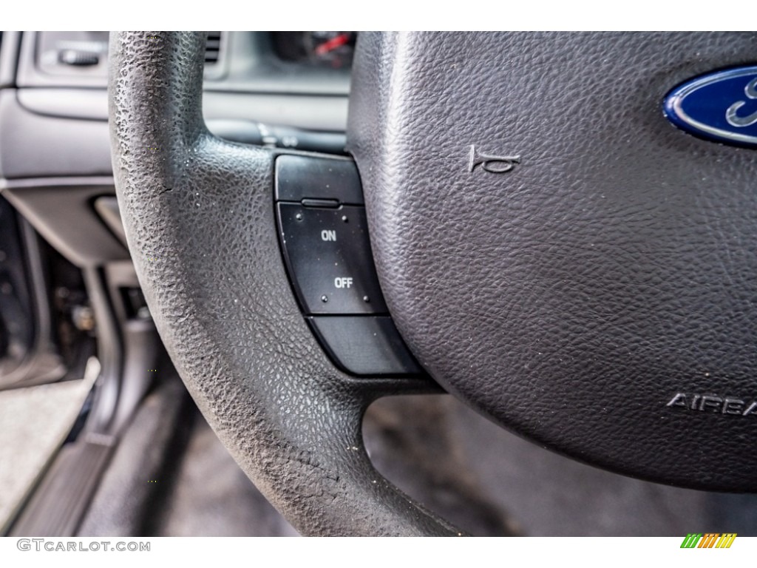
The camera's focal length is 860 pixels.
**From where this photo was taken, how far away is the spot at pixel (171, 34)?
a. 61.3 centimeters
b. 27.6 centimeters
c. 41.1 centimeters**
b.

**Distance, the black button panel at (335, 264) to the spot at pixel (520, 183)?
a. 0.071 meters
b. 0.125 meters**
a.

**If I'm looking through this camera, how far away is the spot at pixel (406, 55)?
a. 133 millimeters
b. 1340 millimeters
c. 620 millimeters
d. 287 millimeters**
d.

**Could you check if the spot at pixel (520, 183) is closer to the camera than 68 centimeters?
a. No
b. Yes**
b.

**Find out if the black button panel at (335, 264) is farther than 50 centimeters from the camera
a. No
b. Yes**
a.

